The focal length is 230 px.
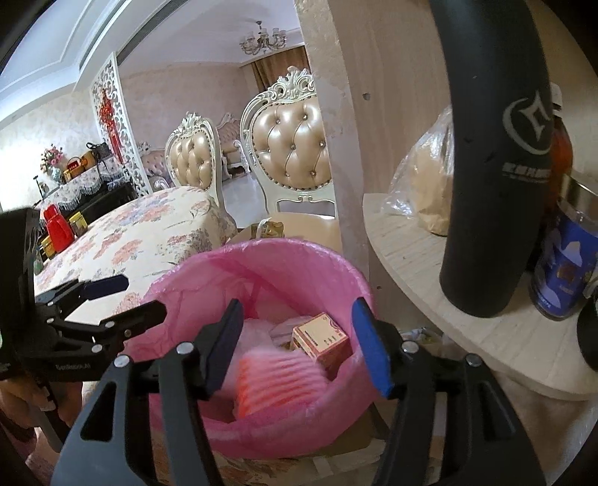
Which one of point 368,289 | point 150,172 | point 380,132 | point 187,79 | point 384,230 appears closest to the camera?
point 368,289

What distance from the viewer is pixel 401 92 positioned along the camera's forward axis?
210mm

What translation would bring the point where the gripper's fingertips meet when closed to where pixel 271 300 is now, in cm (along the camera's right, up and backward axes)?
(-4.0, -4.3, -19.6)

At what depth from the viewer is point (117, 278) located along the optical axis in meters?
0.19

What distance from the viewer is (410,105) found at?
21.5cm

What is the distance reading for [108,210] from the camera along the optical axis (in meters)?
2.05

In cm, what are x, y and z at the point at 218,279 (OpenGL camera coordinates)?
(-10.2, -4.2, -27.8)

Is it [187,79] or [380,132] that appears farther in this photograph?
[187,79]

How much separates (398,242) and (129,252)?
50.6 centimetres

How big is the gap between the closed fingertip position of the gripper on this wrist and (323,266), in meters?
0.13

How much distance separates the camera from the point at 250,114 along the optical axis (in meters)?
0.90

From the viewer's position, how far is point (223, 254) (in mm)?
276

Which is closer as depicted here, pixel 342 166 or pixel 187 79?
pixel 342 166

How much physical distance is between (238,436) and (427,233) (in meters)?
0.23

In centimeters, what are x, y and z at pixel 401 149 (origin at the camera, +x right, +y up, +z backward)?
(13.1, 12.2, -25.3)

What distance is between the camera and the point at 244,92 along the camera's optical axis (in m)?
4.63

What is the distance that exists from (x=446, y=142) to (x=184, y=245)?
39.4 centimetres

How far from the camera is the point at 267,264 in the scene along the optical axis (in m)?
0.29

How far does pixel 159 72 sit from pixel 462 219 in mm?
4717

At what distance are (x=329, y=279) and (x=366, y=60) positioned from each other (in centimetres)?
27.3

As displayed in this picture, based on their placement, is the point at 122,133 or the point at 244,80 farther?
the point at 244,80

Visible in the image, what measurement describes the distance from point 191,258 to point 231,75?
5.79m

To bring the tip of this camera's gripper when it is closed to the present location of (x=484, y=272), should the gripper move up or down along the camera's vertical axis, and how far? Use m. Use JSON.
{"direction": "up", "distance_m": 0.021}

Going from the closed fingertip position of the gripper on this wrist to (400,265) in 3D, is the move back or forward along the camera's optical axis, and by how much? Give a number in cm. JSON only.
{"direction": "forward", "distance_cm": 5.2}

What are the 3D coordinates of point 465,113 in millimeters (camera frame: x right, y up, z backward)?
(82, 65, -77)

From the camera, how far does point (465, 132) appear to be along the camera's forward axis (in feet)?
0.27

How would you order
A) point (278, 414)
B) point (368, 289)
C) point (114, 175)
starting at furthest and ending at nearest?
1. point (114, 175)
2. point (368, 289)
3. point (278, 414)
